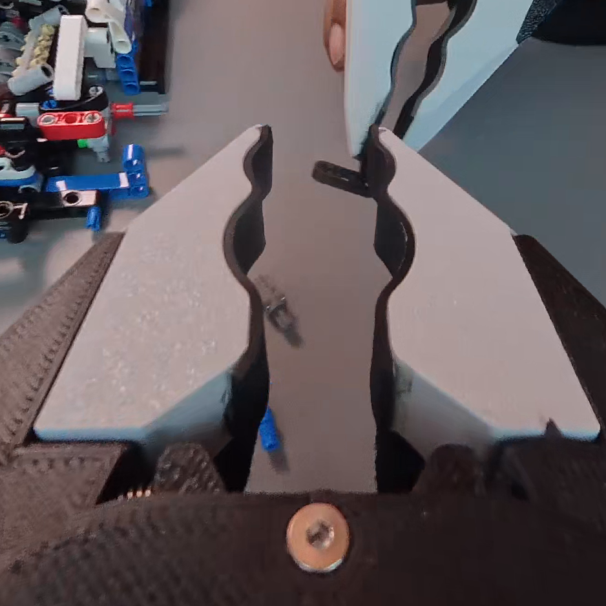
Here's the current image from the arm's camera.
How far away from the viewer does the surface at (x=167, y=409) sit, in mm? 71 mm.
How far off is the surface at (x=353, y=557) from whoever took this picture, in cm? 6 cm.
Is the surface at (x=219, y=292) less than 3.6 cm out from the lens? Nope.
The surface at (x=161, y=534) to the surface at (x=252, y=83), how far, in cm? 23 cm.
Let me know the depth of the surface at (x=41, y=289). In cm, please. 19 cm.
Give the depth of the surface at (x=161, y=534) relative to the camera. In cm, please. 6 cm.
